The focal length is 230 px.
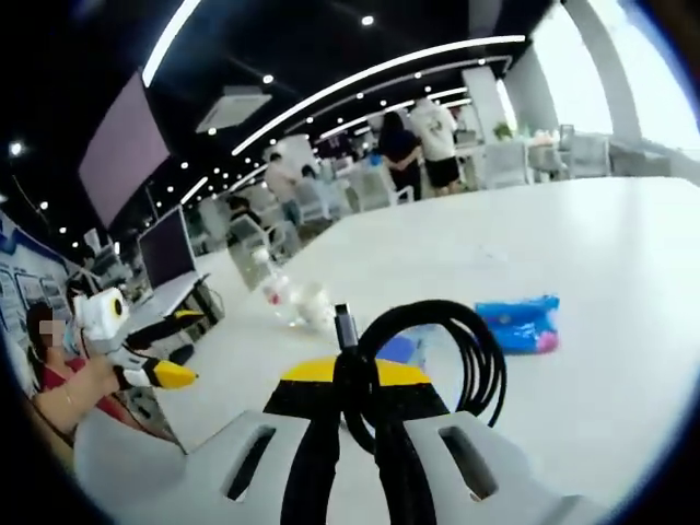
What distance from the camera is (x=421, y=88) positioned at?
173.33 inches

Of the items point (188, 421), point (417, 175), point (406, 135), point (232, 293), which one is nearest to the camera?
point (188, 421)

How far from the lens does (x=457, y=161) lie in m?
2.371

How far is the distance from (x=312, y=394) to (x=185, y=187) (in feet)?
18.459

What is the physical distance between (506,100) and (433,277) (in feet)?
18.402

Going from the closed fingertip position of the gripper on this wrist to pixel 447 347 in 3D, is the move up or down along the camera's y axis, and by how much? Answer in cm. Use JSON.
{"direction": "down", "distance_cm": 6.9}

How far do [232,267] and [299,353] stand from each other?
1.867 metres

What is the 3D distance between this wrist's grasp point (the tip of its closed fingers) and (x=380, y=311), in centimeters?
29.8

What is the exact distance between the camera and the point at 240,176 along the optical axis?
4.548m

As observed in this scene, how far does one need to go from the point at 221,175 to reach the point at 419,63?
4.920 metres

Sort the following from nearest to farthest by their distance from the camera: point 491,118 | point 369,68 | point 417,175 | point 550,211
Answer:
point 550,211 → point 417,175 → point 369,68 → point 491,118

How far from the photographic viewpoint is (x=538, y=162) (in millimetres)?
1966

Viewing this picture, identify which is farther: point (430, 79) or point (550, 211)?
point (430, 79)

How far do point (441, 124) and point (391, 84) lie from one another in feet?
10.369

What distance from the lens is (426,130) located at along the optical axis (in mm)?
2182

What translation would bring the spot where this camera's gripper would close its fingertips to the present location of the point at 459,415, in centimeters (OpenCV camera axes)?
(2.3, -0.4, -7.0)

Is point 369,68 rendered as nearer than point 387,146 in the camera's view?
No

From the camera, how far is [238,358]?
417 mm

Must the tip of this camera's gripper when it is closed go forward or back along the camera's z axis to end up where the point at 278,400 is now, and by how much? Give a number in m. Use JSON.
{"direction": "back", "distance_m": 0.059}

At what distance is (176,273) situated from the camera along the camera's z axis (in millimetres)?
621

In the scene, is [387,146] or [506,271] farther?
[387,146]

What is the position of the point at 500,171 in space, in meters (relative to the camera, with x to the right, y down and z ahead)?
(1.305, -0.779, 1.678)

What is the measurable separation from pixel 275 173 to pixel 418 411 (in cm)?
373.9

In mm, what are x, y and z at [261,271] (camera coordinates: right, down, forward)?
(-182, 27, 430)

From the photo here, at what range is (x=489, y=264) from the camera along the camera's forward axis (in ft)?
1.369

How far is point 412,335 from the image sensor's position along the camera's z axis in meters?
0.324

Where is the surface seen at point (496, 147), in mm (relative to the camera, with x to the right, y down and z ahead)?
(1230, -966, 1578)
